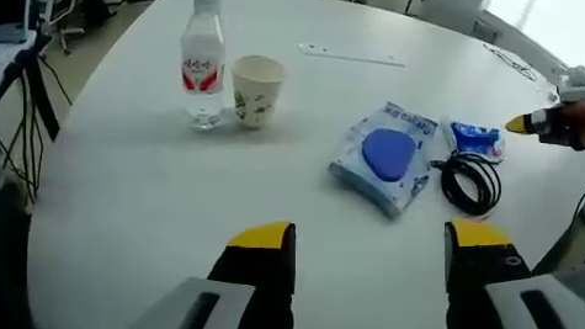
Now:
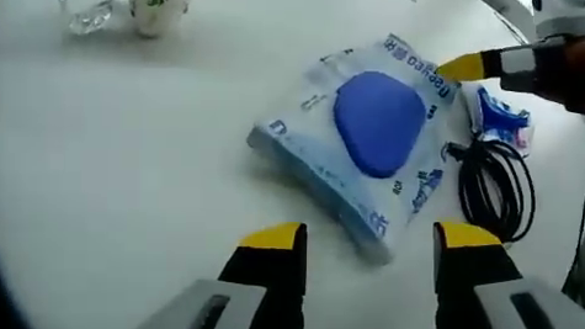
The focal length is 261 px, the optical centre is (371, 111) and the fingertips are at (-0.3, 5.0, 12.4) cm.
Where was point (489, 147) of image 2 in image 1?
[463, 158]
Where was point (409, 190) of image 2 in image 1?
[408, 185]
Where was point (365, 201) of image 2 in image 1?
[385, 190]
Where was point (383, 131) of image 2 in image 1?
[391, 159]
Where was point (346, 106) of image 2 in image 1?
[369, 150]
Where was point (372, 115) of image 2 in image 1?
[384, 152]
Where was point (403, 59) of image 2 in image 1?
[397, 117]
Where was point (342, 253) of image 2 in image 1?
[375, 218]
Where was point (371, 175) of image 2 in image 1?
[387, 181]
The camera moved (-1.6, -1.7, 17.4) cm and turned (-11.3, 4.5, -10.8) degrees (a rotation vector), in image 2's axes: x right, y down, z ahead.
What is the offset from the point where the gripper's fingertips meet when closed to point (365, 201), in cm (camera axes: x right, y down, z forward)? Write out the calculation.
In image 1: (385, 190)
Lens distortion: small
Corrected for the turn = (385, 190) rotated by (11.3, -4.5, 10.8) degrees = (355, 136)
Shift in y = 136 - 201 = -65 px
Pixels from centre = 136 - 111 = 25 px
Depth = (focal length * move down - pixels from centre * move ahead) / shift = (261 * (-1.7) - 25 * 17.4) / (-65) = (-443.7 - 435) / (-65) = -878.7 / (-65) = 13.5 cm
Right of the camera ≈ -0.3 cm
Down from the camera ≈ 4.9 cm
Offset = (right, down, depth) - fingertips = (-0.3, 4.9, 13.5) - (-0.3, 5.0, 12.4) = (0.0, -0.1, 1.1) cm
Would closing now pinch that exact spot? maybe
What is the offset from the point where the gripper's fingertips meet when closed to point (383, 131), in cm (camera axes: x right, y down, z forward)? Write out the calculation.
In image 1: (391, 159)
Lens distortion: too large to triangulate
Depth by eye ≈ 18.7 cm
Right of the camera = (x - centre x) * depth / focal length = (383 - 371) * 18.7 / 261 = 0.9 cm
Down from the camera = (y - centre y) * depth / focal length = (131 - 111) * 18.7 / 261 = 1.4 cm
Offset = (right, down, depth) - fingertips = (0.9, 1.4, 18.7) - (-0.3, 5.0, 12.4) = (1.2, -3.6, 6.3) cm
Would closing now pinch that exact spot? no
